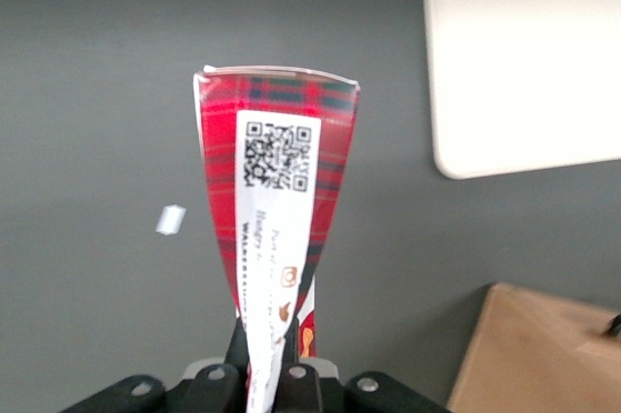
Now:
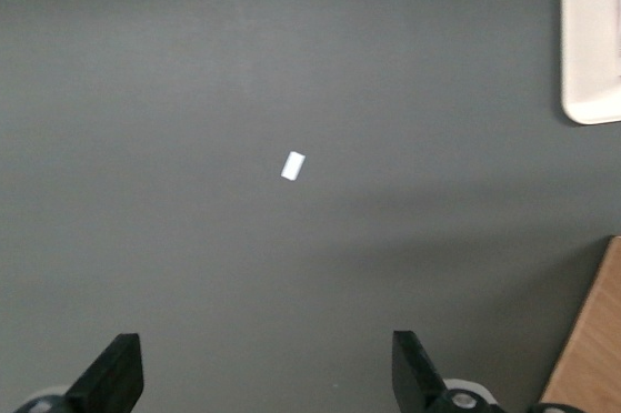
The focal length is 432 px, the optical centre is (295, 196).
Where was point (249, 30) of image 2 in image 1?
[118, 80]
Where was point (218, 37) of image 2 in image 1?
[85, 86]
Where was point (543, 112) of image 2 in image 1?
[420, 165]
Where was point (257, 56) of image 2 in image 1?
[127, 107]
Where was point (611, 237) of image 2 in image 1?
[490, 285]
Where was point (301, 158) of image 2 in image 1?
[178, 211]
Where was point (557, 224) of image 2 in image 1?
[439, 274]
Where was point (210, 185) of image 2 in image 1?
[83, 242]
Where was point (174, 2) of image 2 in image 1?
[36, 49]
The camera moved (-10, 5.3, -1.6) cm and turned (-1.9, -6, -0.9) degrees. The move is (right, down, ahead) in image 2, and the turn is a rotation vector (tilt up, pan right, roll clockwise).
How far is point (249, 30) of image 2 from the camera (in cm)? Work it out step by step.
In image 1: (118, 80)
Lens distortion: small
Corrected for the turn = (118, 80) rotated by (1.9, 6, 0.9) degrees = (169, 67)
Shift in x = 169 - 249 = -80 px
Pixels from centre = 169 - 295 = -126 px
Depth = (focal length · move right - pixels from centre · move ahead) / shift = (432 · (-10) - (-126) · (-1.6)) / (-80) = (-4320 - 201.6) / (-80) = -4521.6 / (-80) = 56.5 cm
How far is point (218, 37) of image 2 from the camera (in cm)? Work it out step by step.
In image 1: (85, 86)
Lens distortion: small
Corrected for the turn = (85, 86) rotated by (1.9, 6, 0.9) degrees = (139, 73)
Shift in x = 139 - 218 = -79 px
Pixels from centre = 139 - 295 = -156 px
Depth = (focal length · move right - pixels from centre · move ahead) / shift = (432 · (-10) - (-156) · (-1.6)) / (-79) = (-4320 - 249.6) / (-79) = -4569.6 / (-79) = 57.8 cm
